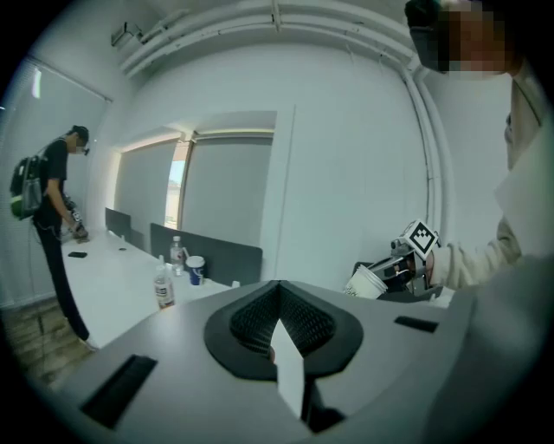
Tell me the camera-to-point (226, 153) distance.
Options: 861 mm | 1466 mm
861 mm
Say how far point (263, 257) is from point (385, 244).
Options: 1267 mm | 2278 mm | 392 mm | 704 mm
704 mm
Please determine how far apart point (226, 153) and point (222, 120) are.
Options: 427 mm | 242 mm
242 mm
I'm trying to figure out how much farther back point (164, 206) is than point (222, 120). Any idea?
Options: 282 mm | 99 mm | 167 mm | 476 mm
167 mm
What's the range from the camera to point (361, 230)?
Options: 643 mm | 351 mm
643 mm
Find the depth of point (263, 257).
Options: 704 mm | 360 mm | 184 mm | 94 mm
704 mm
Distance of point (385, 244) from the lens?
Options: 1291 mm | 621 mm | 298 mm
621 mm
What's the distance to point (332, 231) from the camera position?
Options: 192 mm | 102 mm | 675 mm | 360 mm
675 mm
